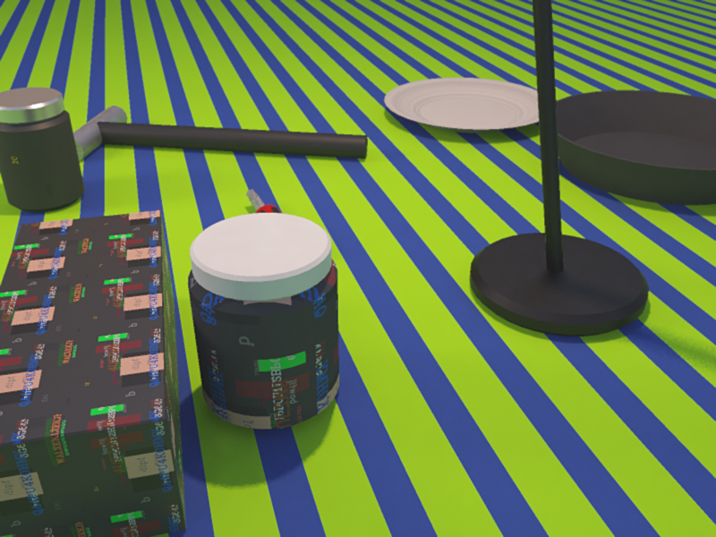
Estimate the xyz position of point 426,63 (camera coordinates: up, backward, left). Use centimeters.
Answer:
(31.4, -110.7, -10.5)

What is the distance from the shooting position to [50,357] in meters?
0.35

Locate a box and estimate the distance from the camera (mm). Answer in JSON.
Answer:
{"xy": [89, 381], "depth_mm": 337}

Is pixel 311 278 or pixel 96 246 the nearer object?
pixel 311 278

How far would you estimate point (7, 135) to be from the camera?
2.014ft

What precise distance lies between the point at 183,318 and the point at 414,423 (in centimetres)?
19.0

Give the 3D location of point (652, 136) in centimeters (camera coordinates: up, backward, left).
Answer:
(15.0, -82.0, -33.5)

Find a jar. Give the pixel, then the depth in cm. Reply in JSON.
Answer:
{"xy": [38, 150], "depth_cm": 62.4}

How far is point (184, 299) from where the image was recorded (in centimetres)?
53.2

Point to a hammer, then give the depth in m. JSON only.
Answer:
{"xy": [213, 138], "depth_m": 0.772}

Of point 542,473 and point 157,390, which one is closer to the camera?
point 157,390

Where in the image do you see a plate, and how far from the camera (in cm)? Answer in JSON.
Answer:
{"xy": [465, 104], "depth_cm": 92.2}

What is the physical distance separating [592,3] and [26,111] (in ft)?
4.23

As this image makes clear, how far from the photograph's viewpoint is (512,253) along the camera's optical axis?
0.56m

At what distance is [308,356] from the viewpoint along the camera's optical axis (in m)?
0.39

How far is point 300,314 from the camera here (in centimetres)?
37.4

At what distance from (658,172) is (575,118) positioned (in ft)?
0.63

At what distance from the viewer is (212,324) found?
0.38m

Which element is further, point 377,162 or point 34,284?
point 377,162

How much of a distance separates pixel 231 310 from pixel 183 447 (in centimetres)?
9.0

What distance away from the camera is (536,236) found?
1.900 ft
